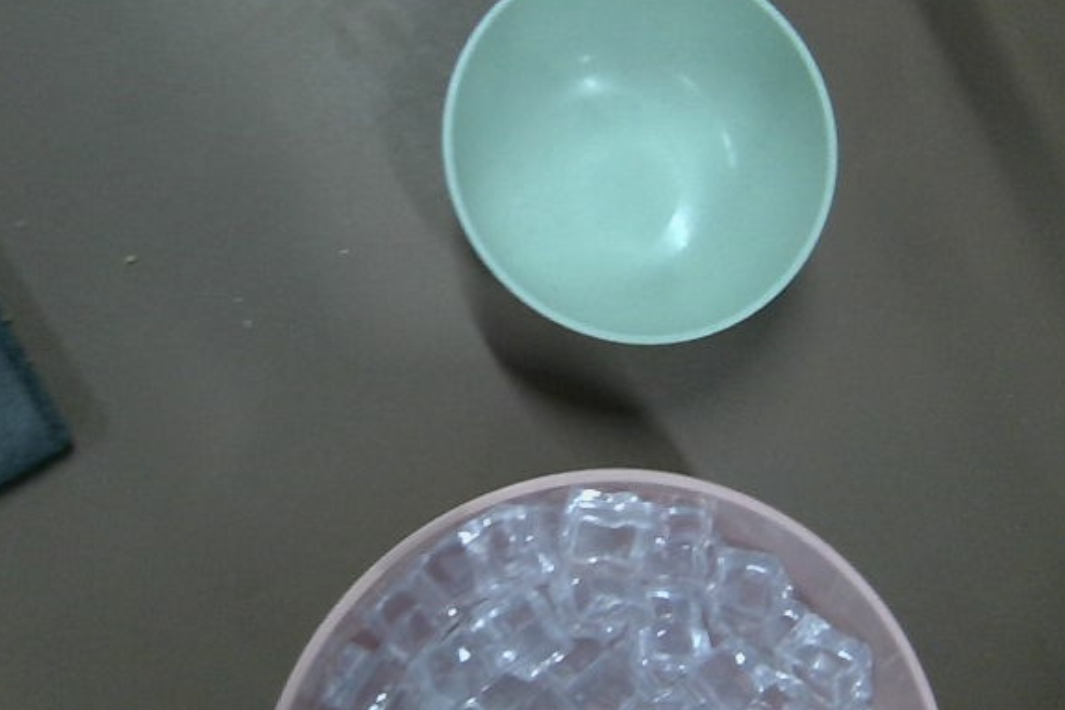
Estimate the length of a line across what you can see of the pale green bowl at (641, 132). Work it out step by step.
Real span ≈ 13.6 cm
Edge pixels: (443, 146), (836, 146)
Span in the image = 836 - 443 = 393 px
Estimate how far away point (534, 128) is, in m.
0.329
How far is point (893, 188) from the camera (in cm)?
35.7
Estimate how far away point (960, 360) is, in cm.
35.6
